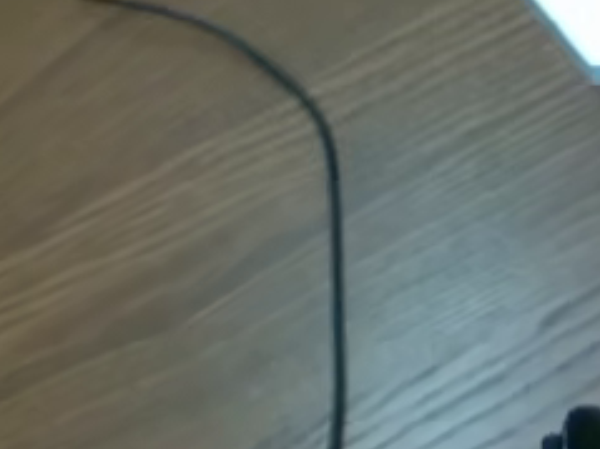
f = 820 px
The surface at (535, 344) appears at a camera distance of 38.5 centimetres.
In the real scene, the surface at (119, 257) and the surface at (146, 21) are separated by 15.3 centimetres, point to point.
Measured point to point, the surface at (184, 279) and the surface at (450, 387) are 14.5 centimetres apart.
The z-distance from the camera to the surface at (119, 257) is 45.9 centimetres.
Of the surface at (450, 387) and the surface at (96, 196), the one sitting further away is the surface at (96, 196).
